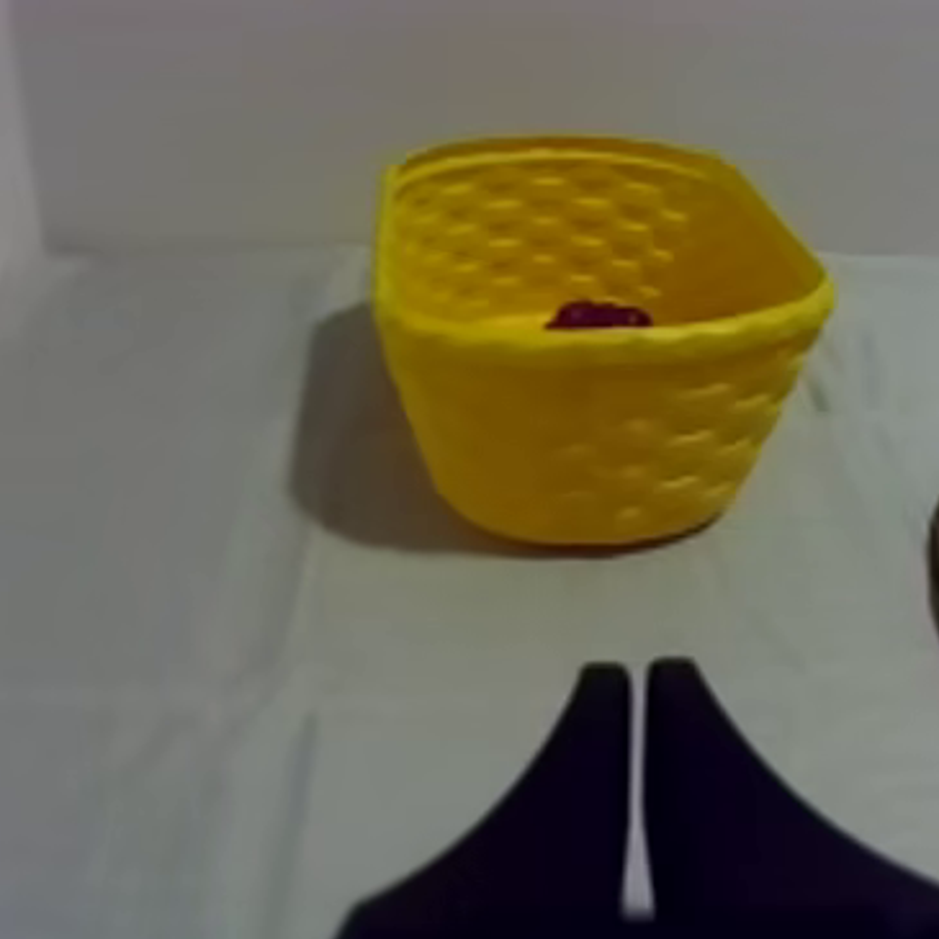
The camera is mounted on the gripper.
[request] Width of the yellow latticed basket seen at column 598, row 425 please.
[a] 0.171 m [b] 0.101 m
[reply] [a] 0.171 m
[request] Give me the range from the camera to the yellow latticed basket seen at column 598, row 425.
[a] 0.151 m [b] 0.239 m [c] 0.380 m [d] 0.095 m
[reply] [c] 0.380 m
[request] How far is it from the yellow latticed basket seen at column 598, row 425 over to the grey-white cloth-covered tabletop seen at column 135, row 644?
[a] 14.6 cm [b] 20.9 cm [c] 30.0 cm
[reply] [b] 20.9 cm
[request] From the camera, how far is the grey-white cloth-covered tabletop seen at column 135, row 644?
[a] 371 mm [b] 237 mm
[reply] [a] 371 mm
